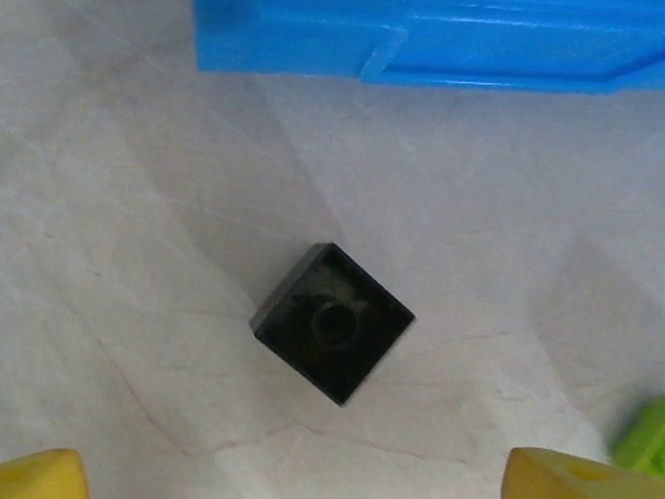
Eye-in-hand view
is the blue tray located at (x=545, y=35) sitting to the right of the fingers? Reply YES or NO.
YES

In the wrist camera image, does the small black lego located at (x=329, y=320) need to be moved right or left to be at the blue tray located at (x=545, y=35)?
right

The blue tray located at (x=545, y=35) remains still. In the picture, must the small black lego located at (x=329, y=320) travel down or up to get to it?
up

